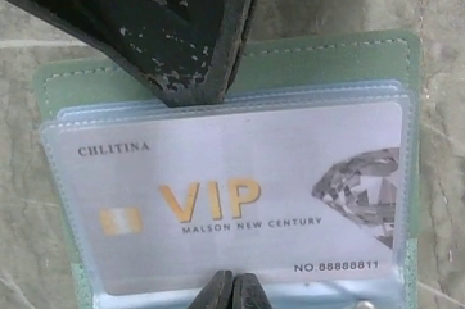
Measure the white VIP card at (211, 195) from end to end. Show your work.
Real size: about 9.2 cm
Endpoints: (65, 205), (401, 183)
Size in the image = sqrt((401 - 65)^2 + (205 - 183)^2) = 337 px
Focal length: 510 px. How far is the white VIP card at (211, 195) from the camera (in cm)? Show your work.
Depth = focal length * real size / size in the image = 510 * 9.2 / 337 = 13.9 cm
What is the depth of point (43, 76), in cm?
14.1
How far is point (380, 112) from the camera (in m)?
0.128
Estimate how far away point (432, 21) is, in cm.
13.7
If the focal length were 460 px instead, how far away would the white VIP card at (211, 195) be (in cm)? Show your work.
Depth = focal length * real size / size in the image = 460 * 9.2 / 337 = 12.6 cm
